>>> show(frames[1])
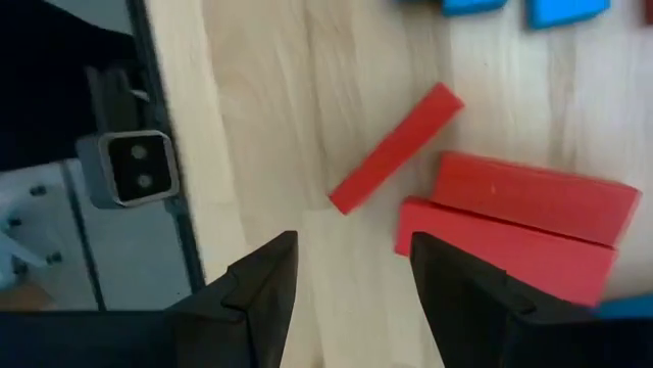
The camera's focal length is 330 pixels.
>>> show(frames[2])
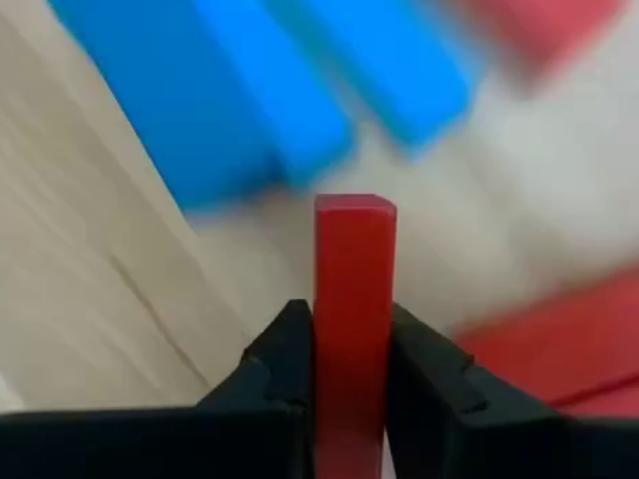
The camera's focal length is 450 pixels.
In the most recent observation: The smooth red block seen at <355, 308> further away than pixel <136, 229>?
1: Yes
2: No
2
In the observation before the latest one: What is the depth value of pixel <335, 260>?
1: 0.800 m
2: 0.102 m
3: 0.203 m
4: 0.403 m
3
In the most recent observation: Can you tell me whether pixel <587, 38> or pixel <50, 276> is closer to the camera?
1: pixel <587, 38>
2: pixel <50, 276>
1
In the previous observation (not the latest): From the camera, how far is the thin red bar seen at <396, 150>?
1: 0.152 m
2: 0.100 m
1
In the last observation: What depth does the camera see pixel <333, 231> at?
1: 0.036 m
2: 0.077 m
2
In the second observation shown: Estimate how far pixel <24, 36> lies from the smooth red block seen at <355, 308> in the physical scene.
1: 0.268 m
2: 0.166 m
2
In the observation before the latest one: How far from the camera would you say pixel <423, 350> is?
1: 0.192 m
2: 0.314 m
1
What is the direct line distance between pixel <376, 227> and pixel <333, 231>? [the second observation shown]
0.007 m
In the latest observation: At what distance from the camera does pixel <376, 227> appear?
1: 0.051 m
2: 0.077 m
2
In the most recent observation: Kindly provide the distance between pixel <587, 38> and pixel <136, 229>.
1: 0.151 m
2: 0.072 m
1
